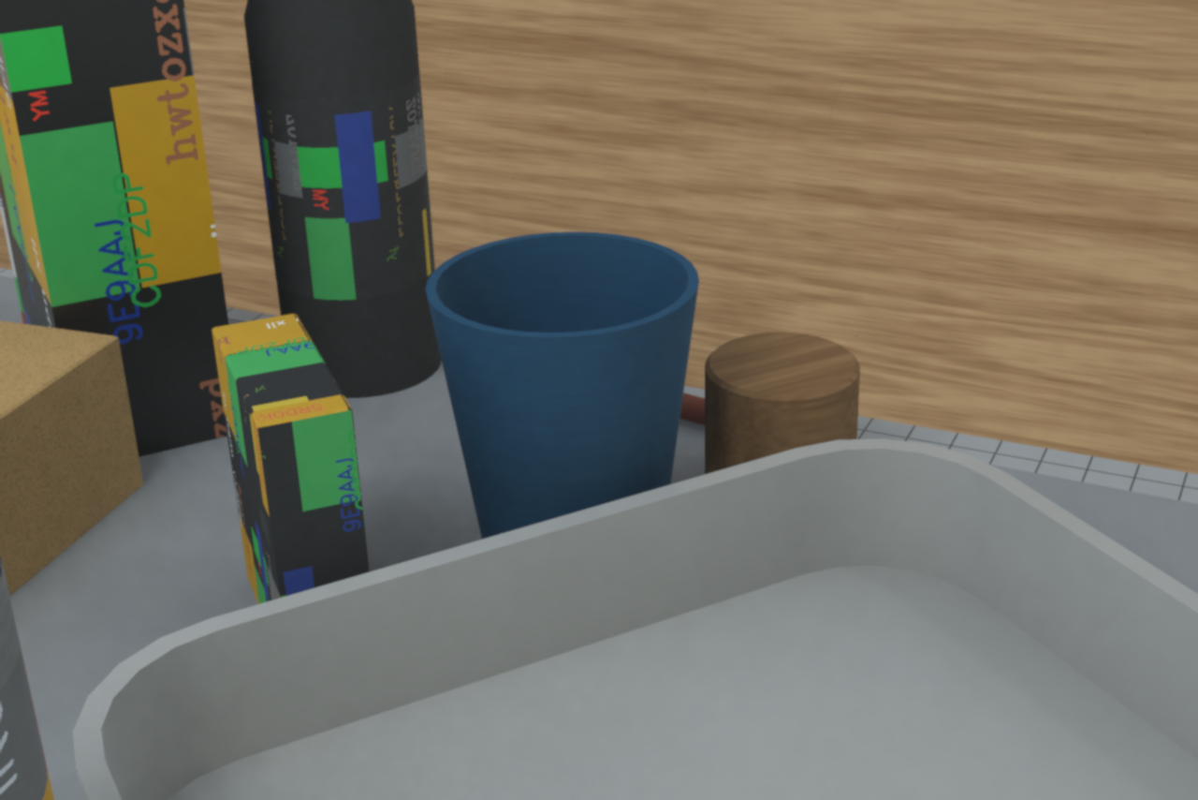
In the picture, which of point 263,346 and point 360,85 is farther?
point 360,85

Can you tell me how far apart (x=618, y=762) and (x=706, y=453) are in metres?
0.140

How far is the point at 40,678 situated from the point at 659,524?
0.180 meters

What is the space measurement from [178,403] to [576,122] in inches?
18.57

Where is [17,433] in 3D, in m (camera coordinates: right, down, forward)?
(-0.175, 0.010, 0.507)

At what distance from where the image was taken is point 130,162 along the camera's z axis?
551mm

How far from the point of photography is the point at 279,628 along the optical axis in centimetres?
42.7

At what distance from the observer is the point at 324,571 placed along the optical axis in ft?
1.479

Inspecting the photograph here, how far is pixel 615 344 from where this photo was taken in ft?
1.510

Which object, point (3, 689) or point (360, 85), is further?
point (360, 85)

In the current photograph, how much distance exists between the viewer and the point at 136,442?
1.860 ft

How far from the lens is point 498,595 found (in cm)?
45.6

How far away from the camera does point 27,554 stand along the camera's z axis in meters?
0.519

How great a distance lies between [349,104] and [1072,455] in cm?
27.6

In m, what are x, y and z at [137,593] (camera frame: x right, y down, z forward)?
(-0.141, 0.059, 0.514)

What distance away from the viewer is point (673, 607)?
48.8 centimetres

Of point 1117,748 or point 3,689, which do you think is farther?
point 1117,748

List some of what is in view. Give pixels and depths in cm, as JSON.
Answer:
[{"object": "cup", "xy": [563, 389], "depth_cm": 46.5}]
